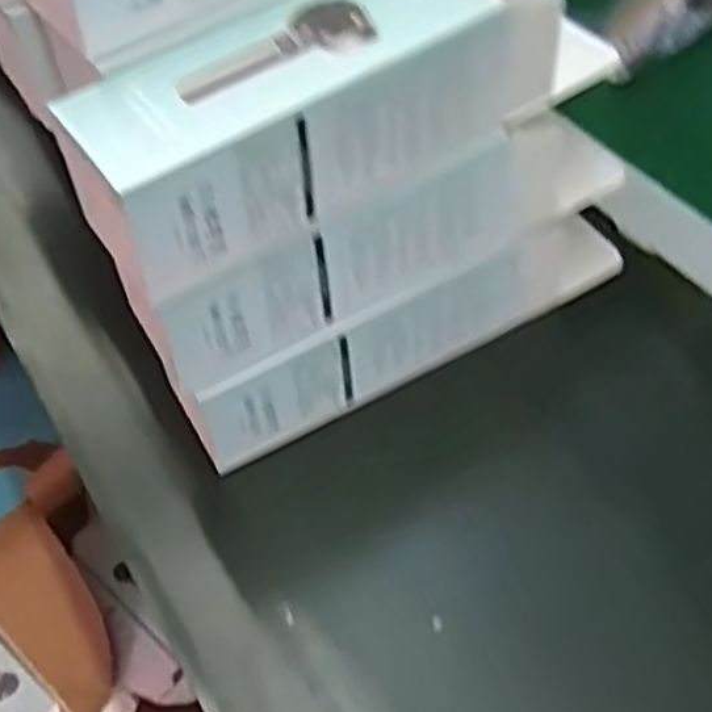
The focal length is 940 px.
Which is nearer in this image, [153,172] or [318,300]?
[153,172]

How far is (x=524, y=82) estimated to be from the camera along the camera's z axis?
0.374 metres

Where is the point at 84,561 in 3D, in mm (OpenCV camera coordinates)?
(-331, 249, 1141)

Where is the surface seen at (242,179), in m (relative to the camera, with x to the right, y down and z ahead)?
(-0.039, -0.060, 0.313)

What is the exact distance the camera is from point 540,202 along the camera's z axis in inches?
16.55

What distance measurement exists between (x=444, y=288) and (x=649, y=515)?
0.487 ft

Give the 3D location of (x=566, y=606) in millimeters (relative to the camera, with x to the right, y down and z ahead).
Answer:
(97, 116, 462)

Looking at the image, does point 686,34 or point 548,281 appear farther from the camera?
point 686,34

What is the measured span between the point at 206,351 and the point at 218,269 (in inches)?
1.83

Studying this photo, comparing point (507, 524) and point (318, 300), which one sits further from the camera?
point (507, 524)

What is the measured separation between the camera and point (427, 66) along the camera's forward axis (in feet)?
1.086

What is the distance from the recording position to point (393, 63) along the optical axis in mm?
320

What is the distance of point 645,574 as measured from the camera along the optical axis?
0.462 m

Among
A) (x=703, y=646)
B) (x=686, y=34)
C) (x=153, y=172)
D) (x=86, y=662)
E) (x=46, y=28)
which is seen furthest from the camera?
(x=86, y=662)

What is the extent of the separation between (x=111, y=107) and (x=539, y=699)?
1.078 ft

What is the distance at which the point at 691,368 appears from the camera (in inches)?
18.06

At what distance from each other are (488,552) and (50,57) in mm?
302

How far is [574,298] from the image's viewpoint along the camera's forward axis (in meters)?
0.484

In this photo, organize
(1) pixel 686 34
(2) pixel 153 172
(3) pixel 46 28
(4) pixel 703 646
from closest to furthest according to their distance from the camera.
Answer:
(2) pixel 153 172
(3) pixel 46 28
(4) pixel 703 646
(1) pixel 686 34

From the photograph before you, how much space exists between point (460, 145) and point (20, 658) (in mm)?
917

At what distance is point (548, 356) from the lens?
0.462 m

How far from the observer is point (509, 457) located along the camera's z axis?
46.4cm

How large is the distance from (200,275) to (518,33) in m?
0.151
